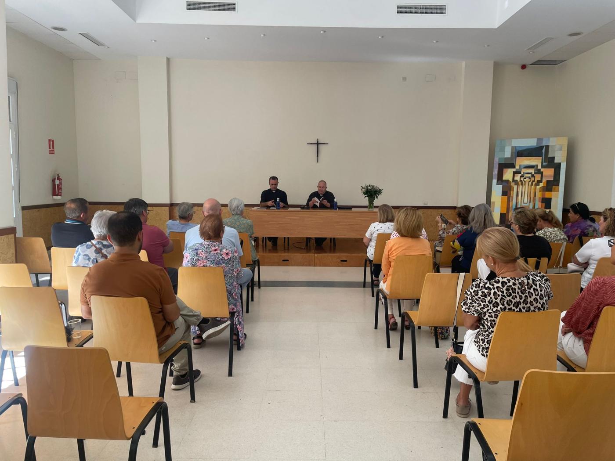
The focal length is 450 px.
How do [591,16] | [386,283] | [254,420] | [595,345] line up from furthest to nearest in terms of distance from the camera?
[591,16]
[386,283]
[254,420]
[595,345]

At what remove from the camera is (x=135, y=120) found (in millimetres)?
8859

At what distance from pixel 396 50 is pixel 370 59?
0.76 metres

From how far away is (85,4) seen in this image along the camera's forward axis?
19.5ft

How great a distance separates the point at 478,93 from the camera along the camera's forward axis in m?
8.52

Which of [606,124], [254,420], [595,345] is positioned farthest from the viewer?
[606,124]

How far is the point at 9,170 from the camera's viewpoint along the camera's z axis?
167 inches

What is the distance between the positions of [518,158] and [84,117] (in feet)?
27.5

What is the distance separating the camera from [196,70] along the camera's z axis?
341 inches

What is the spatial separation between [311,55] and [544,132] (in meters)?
4.79

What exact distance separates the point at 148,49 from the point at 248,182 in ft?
9.66

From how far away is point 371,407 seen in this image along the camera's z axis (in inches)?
108

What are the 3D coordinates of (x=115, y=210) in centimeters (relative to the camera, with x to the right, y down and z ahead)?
(-379, -40, 890)

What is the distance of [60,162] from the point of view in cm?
836

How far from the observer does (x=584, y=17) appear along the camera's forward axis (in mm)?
6066

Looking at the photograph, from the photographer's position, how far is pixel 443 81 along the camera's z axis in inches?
344

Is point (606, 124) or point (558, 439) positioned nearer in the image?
point (558, 439)

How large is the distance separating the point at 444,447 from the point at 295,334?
1.87 m

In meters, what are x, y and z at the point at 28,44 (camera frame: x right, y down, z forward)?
(-4.53, -3.03, 7.33)

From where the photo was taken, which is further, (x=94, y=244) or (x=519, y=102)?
(x=519, y=102)

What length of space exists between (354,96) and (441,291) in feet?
21.4

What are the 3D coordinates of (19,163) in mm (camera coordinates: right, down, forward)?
(-4534, -1062, 7098)

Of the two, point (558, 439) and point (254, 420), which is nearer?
point (558, 439)
